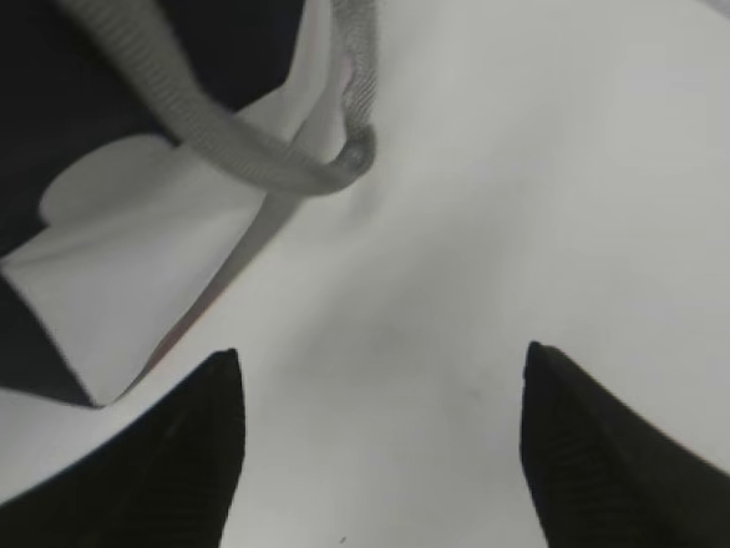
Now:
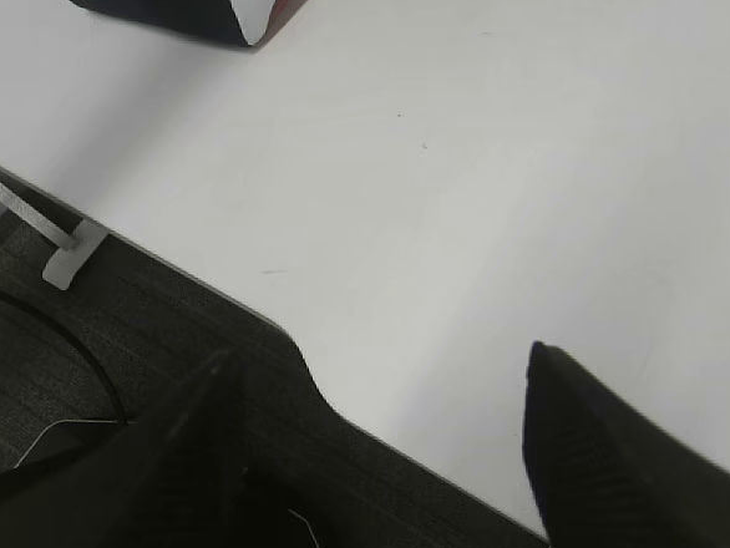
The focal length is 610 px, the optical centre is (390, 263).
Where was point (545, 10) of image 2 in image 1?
hidden
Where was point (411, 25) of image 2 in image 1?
[361, 374]
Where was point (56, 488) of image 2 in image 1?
on the gripper
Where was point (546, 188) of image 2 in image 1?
out of view
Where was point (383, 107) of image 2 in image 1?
[310, 534]
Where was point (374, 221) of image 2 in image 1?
out of view
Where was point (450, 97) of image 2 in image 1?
[411, 517]
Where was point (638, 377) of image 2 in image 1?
out of view
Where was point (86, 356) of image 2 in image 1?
out of view
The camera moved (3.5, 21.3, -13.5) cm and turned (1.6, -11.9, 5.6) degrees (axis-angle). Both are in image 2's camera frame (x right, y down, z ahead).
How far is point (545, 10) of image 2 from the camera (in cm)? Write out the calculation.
Match in image 1: hidden, so can't triangulate
Estimated depth ≈ 40.6 cm
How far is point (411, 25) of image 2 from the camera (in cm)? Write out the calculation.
Match in image 1: (361, 374)
Lens distortion: small
Without the rotation = (361, 374) rotated by (-1.6, 11.9, -5.6) degrees = (501, 389)
Shift in y = 389 − 25 = 364 px
Pixels from centre = 389 − 263 = 126 px
Depth = (focal length × move down − pixels from centre × move ahead) ÷ shift = (610 × 21.3 − 126 × (-13.5)) ÷ 364 = (12993 − (-1701)) ÷ 364 = 14694 ÷ 364 = 40.4 cm
